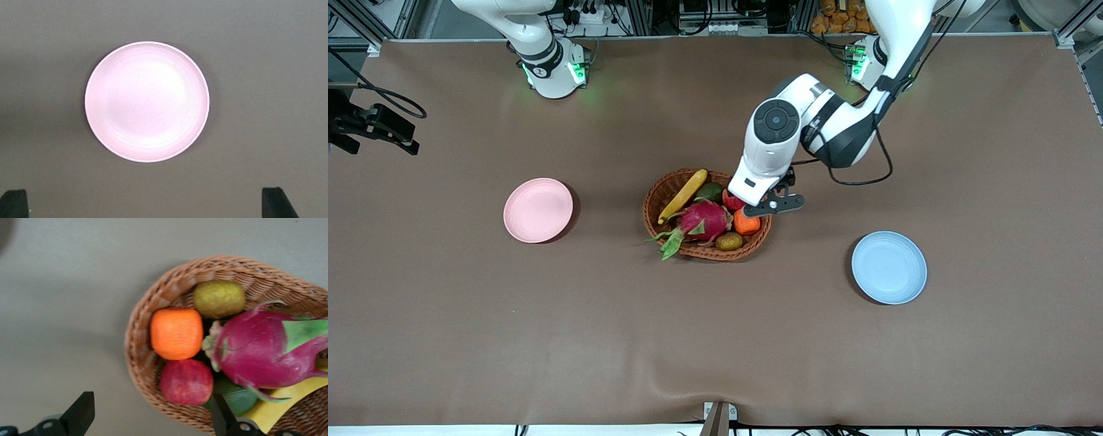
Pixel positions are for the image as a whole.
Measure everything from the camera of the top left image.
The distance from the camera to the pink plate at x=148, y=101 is 64 cm.
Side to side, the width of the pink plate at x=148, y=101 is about 20 cm.
